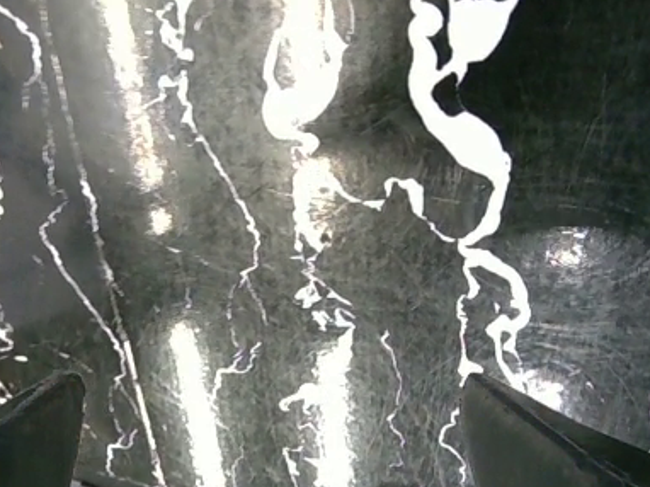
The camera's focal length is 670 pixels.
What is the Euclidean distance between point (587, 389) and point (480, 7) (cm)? 10.8 cm
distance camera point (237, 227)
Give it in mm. 204 mm
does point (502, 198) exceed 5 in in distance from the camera Yes
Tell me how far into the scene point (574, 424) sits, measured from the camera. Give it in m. 0.110 m
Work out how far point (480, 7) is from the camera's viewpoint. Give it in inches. 6.0 in
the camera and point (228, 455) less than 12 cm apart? No
